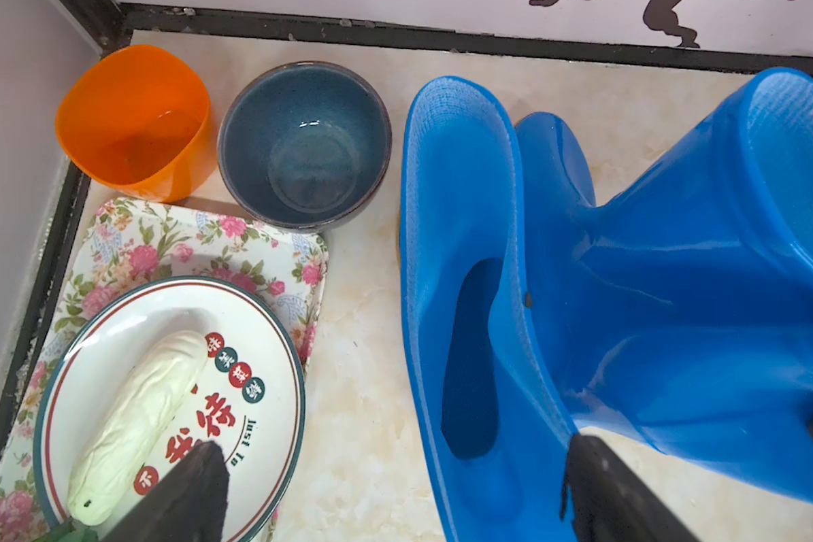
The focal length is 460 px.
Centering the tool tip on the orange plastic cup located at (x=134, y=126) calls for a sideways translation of 9.1 in to the left.
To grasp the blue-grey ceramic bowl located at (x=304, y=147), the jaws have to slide left.
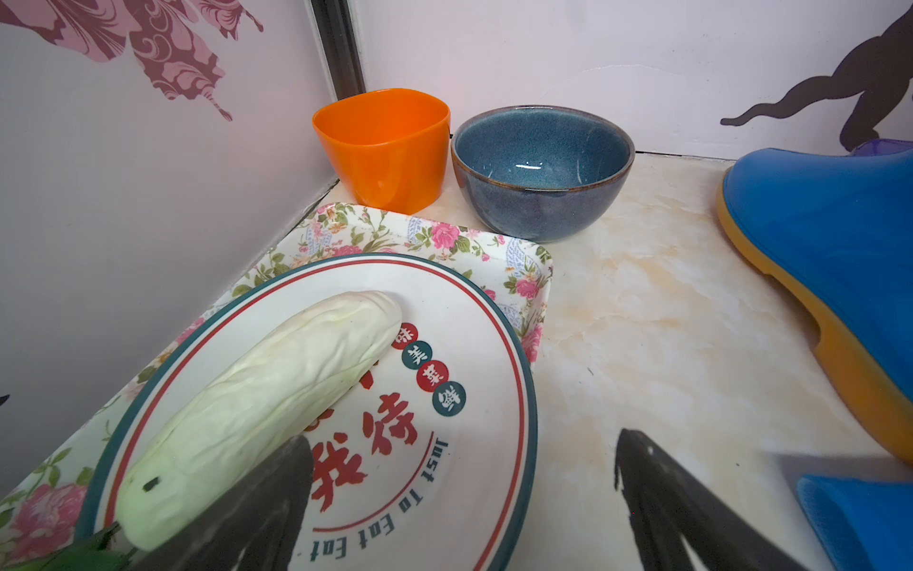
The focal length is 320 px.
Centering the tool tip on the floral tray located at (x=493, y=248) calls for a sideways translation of 1.1 in to the right.
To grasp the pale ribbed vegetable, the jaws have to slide left.
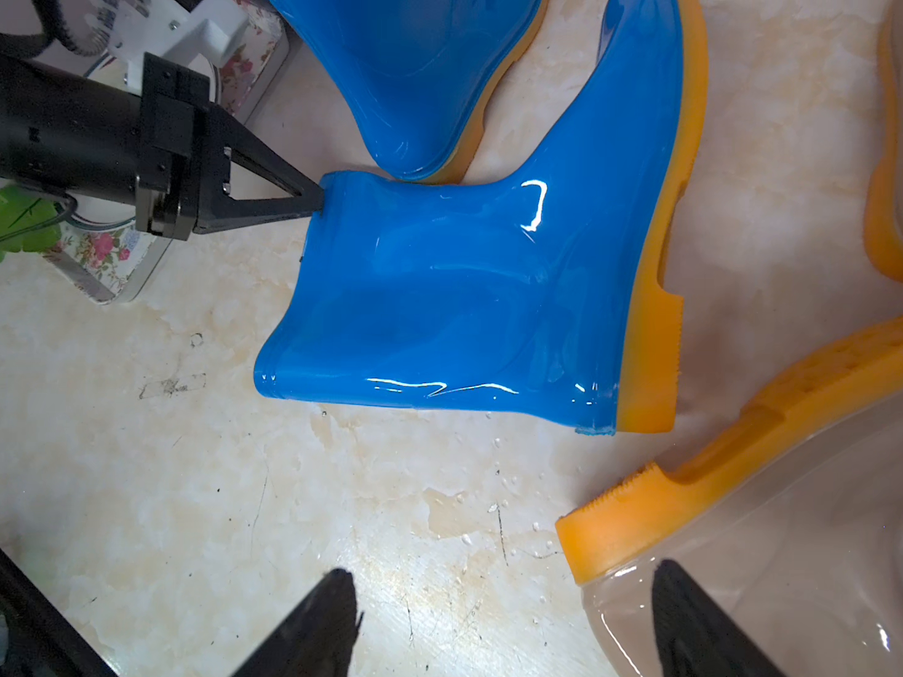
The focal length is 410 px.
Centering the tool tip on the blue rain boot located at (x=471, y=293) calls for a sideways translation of 0.9 in to the left.
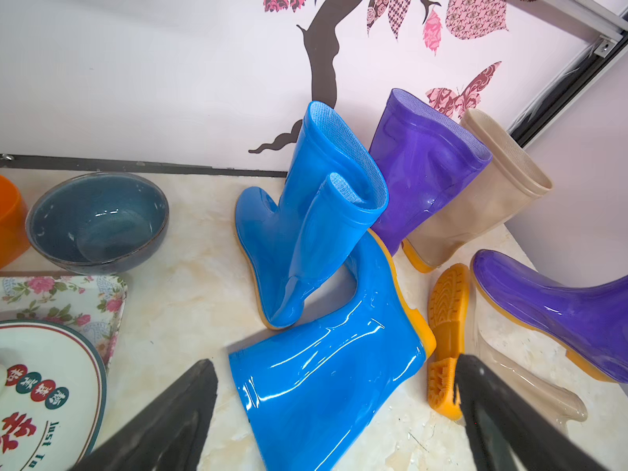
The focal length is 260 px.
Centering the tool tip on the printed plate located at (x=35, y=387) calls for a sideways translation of 11.9 in to the left.
